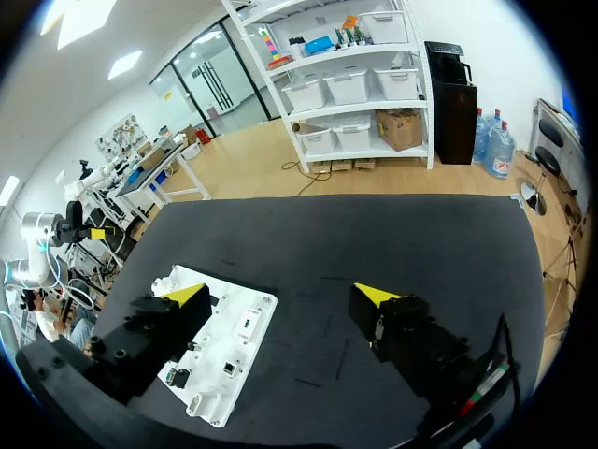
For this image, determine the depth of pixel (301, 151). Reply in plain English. That's 1592mm.
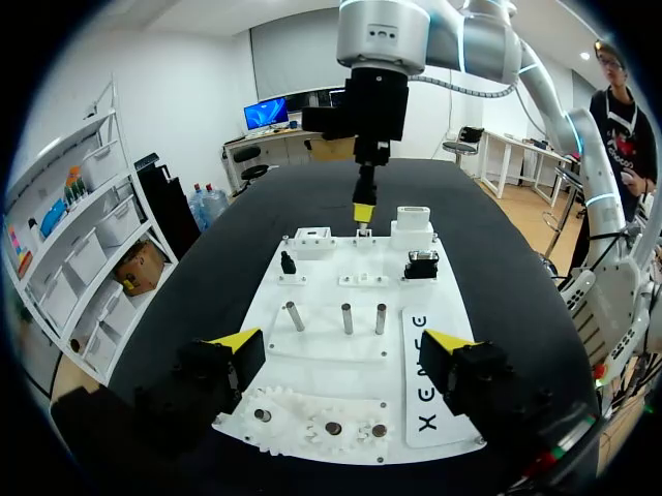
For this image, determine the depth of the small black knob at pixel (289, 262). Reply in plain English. That's 258mm.
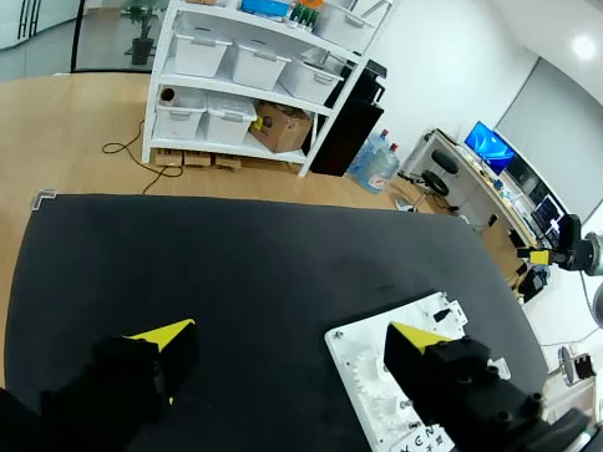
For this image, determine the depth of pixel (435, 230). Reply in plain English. That's 655mm.
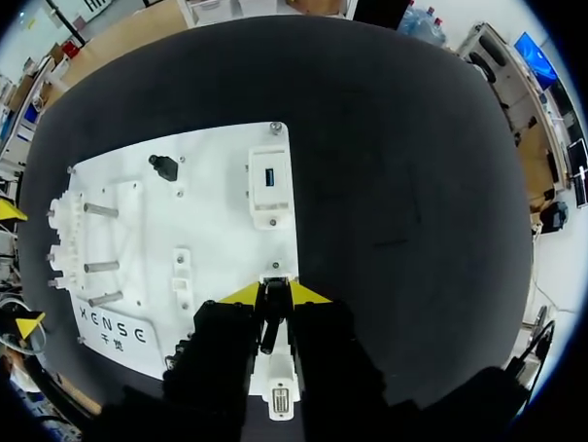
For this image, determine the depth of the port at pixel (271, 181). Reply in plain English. That's 133mm.
